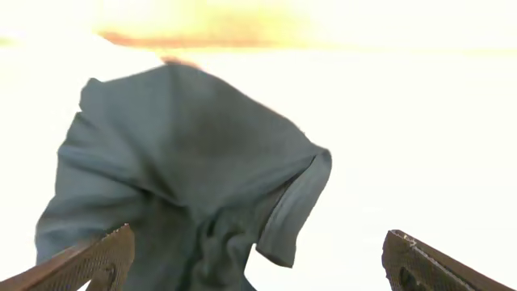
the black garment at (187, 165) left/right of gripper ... left
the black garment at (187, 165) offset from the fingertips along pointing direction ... 3.8in
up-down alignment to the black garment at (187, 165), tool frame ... down 1.0in
